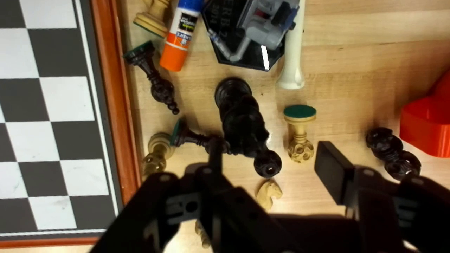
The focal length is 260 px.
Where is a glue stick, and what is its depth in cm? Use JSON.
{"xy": [181, 39], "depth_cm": 21.5}
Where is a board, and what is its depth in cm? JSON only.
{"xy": [116, 105], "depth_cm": 23.2}
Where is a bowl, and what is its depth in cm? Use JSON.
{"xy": [425, 130], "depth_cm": 21.4}
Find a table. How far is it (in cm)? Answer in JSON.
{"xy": [351, 88], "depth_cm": 25.6}
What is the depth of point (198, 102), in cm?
25.3
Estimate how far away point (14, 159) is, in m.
0.243
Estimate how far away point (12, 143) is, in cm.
23.8
